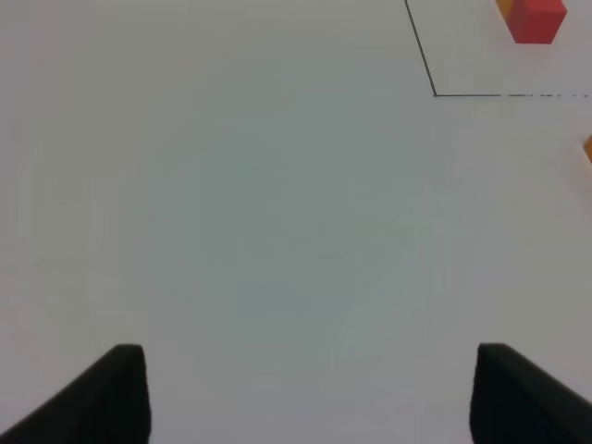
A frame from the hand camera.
Measured point to point, the surface at (x=512, y=413) and the surface at (x=261, y=337) are 28 cm apart.
The direct distance between the surface at (x=391, y=232) and the surface at (x=507, y=224) works out to 10 cm.
In this photo, of the surface at (x=391, y=232) and the surface at (x=261, y=337), the one closer to the camera is the surface at (x=261, y=337).
Straight-line distance, the surface at (x=227, y=247) to the surface at (x=432, y=246): 16 cm.
Judging by eye, the surface at (x=432, y=246) is 43 cm from the camera.
Measured from the camera, the surface at (x=241, y=296) is 39 cm away.
